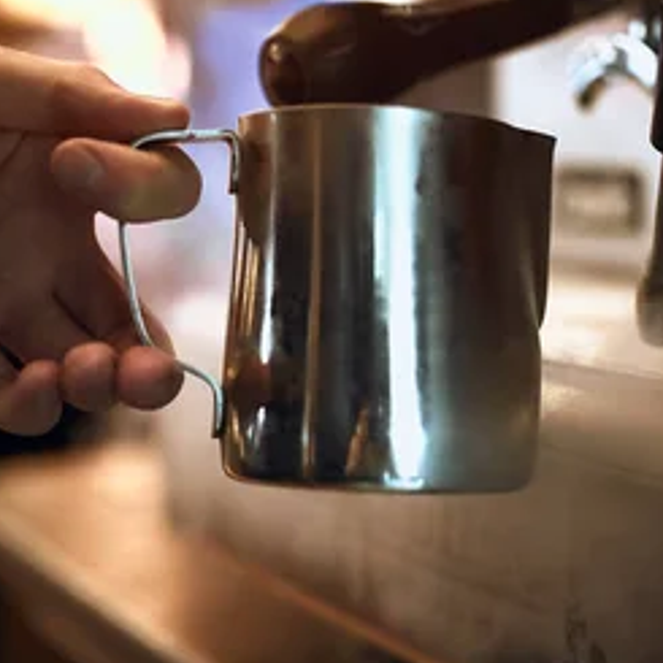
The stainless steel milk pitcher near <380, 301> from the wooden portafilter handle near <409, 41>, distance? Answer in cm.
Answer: Approximately 12.5cm
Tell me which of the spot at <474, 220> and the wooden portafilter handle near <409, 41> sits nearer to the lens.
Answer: The spot at <474, 220>
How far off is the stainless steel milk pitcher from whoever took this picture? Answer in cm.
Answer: Approximately 58.9cm
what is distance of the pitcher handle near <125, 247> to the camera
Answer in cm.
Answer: Approximately 62.5cm
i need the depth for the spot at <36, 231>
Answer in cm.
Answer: Approximately 68.0cm
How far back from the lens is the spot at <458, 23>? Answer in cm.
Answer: Approximately 70.4cm
